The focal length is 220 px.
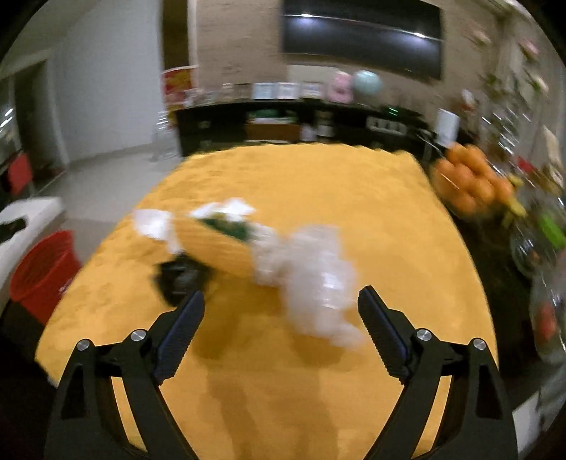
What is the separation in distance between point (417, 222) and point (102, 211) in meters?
1.617

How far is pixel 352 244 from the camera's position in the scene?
0.910 ft

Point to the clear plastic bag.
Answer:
(315, 277)

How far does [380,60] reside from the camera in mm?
1119

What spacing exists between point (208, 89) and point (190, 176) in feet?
4.120

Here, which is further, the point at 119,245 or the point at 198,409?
the point at 119,245

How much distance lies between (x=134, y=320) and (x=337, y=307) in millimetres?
205

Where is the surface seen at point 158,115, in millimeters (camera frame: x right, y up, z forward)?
(-1098, 1012, 1529)

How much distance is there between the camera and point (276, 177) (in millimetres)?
423

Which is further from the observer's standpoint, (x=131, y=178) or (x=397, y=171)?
(x=131, y=178)

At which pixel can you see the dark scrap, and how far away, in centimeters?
(180, 277), 19.2 centimeters

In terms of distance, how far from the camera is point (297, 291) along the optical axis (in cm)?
16.8

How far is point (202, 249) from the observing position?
177 mm

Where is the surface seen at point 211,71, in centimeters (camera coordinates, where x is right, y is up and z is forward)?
(-58.1, 130.7, 139.8)

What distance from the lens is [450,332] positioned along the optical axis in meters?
0.164

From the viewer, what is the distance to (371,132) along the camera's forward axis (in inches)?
44.32

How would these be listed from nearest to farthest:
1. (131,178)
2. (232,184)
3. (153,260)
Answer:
1. (153,260)
2. (232,184)
3. (131,178)

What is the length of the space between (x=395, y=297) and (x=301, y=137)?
141.8cm

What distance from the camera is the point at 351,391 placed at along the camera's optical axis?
0.138 m

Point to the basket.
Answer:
[40,270]
